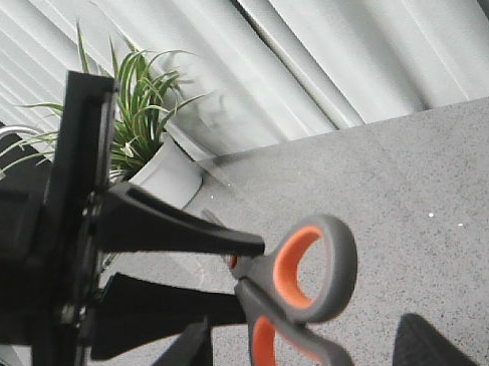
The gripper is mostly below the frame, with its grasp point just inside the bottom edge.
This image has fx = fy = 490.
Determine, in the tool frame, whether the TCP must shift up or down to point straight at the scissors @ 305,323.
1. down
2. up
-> 1.
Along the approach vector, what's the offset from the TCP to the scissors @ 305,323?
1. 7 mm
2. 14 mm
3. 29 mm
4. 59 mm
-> 4.
